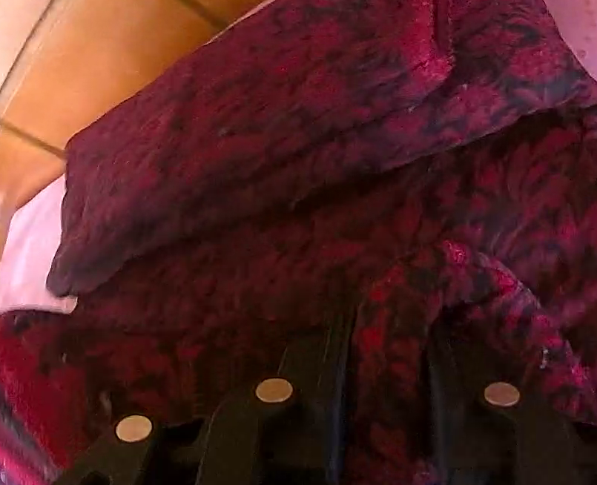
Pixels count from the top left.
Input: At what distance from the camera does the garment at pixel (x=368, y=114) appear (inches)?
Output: 5.5 inches
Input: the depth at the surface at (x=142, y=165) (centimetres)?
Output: 22.5 centimetres
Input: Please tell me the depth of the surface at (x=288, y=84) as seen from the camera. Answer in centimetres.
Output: 16.6 centimetres
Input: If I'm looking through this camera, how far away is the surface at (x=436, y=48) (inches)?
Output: 4.9 inches
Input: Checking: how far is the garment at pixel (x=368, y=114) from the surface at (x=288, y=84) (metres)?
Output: 0.042 metres
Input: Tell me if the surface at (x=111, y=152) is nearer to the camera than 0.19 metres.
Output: No
